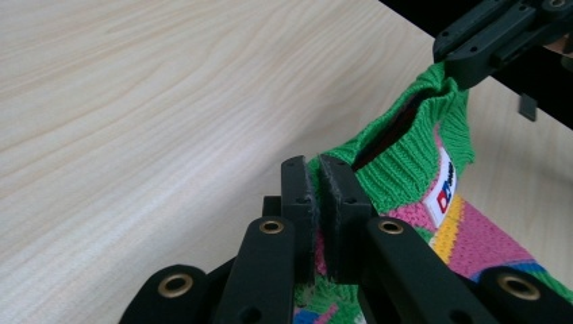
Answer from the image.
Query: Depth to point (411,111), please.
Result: It's about 12.9 cm away.
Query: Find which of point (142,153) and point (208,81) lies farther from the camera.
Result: I'd go with point (208,81).
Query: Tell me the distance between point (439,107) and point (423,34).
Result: Somewhere around 31.6 cm.
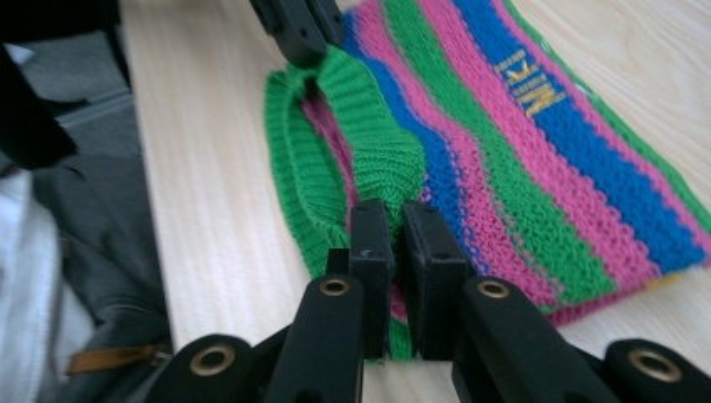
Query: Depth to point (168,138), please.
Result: It's about 18.5 cm away.
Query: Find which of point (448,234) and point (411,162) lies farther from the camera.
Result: I'd go with point (411,162).
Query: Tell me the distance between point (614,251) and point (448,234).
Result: Somewhere around 4.5 cm.
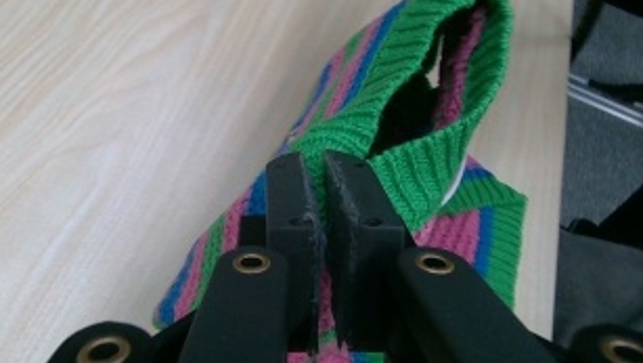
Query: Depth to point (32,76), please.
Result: It's about 22.7 cm away.
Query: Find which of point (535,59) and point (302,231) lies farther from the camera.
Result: I'd go with point (535,59).
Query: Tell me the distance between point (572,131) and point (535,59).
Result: Somewhere around 140.6 cm.
